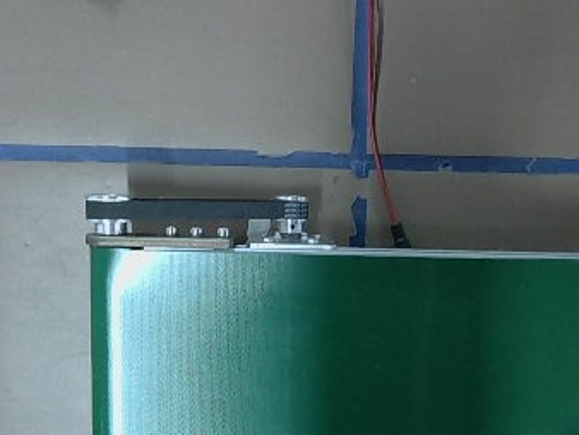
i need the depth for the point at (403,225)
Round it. 50 centimetres
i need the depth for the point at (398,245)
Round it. 50 centimetres
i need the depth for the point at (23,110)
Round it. 49 centimetres
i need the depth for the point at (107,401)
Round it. 44 centimetres
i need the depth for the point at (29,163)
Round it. 50 centimetres
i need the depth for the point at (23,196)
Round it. 50 centimetres
